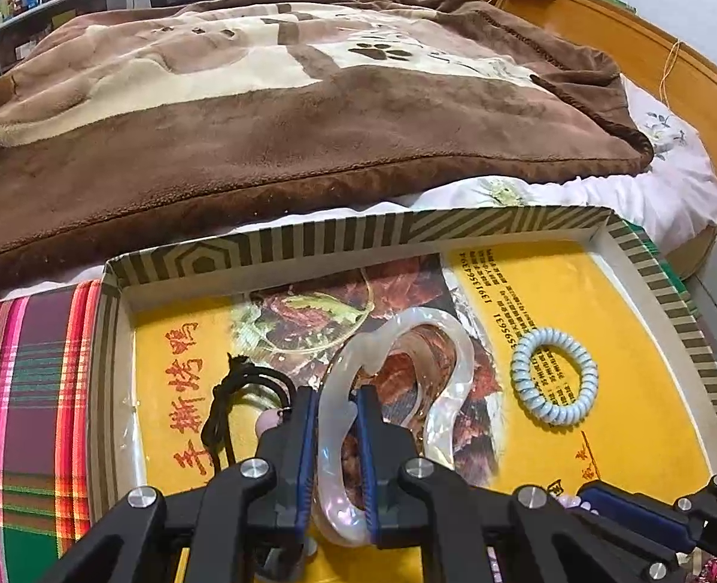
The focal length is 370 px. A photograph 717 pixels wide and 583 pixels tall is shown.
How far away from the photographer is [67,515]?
9.5 centimetres

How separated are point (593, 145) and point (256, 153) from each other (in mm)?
593

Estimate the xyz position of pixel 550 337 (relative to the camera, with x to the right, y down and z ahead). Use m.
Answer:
(0.101, 0.024, 0.174)

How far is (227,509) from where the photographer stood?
6.2 centimetres

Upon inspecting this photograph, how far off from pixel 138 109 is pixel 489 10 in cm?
134.3

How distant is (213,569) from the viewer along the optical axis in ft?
0.151

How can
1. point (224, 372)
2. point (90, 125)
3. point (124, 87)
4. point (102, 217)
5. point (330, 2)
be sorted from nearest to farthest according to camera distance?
point (224, 372) < point (102, 217) < point (90, 125) < point (124, 87) < point (330, 2)

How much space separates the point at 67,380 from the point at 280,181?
0.227 m

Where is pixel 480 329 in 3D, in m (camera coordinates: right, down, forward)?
(0.062, 0.019, 0.180)

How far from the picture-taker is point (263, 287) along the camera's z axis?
0.179m

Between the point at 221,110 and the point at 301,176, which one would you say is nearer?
the point at 301,176

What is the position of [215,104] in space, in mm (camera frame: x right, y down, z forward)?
(-177, -237, 395)

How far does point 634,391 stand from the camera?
6.68 inches

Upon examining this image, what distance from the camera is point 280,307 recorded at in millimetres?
174

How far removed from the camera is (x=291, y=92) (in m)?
0.427

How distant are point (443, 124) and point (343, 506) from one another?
47.3 cm

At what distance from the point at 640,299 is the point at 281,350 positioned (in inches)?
9.79

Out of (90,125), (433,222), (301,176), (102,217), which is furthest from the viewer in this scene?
(90,125)

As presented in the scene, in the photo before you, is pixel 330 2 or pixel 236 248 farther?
pixel 330 2

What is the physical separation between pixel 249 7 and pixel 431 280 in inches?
49.61

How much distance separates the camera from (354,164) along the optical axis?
0.334m

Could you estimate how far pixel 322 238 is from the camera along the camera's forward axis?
0.568 ft
